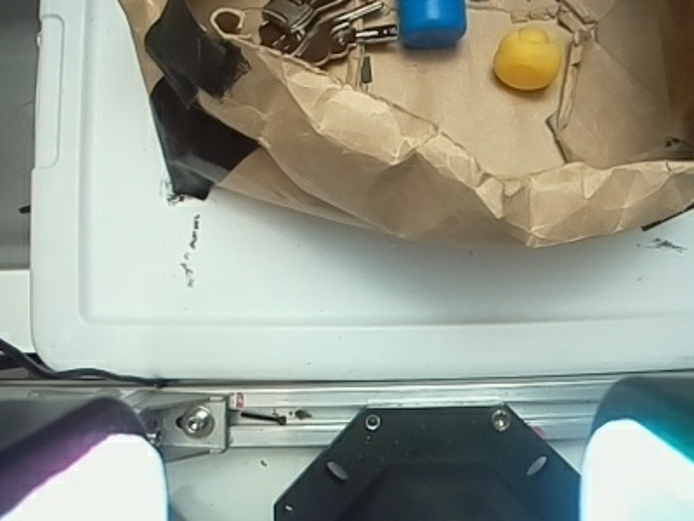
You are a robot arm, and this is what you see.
What's the camera-distance offset of point <451, 35> beyond point <228, 91>? Answer in a sentence.
In this image, point <451, 35> is behind point <228, 91> by roughly 7.9 cm.
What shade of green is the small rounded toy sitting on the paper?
Yellow
How far back from the lens is the yellow duck at pixel <526, 56>? Answer in a sentence.
The picture puts the yellow duck at pixel <526, 56> at a depth of 27.0 cm.
Measure the straight-line distance from the brown paper bowl at pixel <351, 143> to the yellow duck at pixel <526, 56>. Answer in a sentence.
The distance of the brown paper bowl at pixel <351, 143> from the yellow duck at pixel <526, 56> is about 13.9 cm.
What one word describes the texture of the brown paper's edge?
Crumpled
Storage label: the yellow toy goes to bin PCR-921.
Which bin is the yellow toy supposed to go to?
Bin PCR-921
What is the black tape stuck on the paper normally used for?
Sticking things together
